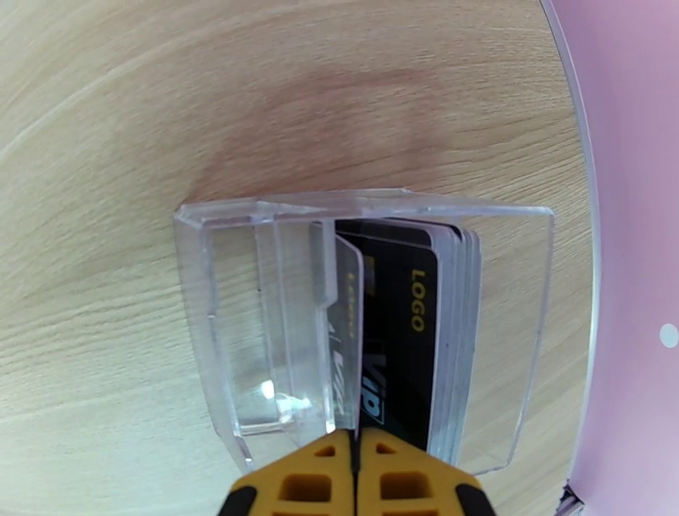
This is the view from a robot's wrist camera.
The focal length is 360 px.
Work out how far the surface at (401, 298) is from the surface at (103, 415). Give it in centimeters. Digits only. 15.6
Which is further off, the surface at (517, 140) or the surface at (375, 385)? surface at (517, 140)
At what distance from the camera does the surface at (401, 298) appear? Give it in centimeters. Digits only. 8.9
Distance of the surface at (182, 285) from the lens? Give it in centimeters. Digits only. 13.1
